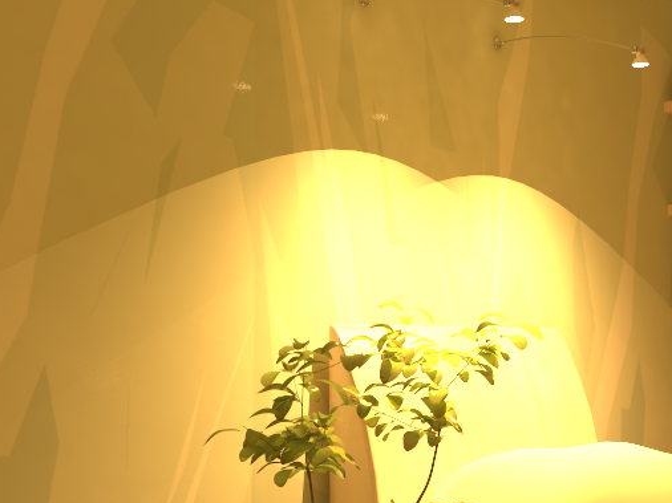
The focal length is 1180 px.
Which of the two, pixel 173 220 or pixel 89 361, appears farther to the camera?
pixel 173 220

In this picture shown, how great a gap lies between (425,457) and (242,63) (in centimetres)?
110

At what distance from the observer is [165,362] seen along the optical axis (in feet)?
8.80

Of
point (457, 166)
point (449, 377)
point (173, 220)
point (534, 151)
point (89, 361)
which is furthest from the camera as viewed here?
point (534, 151)

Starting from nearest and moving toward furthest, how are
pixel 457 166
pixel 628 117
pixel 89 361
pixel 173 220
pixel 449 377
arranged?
pixel 89 361
pixel 173 220
pixel 449 377
pixel 457 166
pixel 628 117

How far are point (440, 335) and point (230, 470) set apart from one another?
771mm

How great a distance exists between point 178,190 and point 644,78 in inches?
89.7

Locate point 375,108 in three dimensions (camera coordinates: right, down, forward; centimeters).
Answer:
(11, -40, 325)

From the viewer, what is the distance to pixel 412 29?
339 centimetres

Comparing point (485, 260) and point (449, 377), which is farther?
point (485, 260)

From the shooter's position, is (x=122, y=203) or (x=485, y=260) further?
(x=485, y=260)

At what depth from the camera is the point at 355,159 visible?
125 inches

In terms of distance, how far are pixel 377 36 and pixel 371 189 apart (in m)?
0.44

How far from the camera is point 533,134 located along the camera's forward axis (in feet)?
12.5

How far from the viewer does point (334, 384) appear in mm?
2287

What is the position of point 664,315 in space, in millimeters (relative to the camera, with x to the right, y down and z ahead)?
(1228, 239, 4335)

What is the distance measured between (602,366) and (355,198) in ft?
4.30

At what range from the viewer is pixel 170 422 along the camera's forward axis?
2.68 m

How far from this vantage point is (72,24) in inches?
101

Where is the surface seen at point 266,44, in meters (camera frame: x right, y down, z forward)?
(-0.17, -0.52, 2.97)

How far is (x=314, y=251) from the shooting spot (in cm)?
304

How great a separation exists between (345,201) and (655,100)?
5.88ft

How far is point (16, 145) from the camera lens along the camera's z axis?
2455 mm
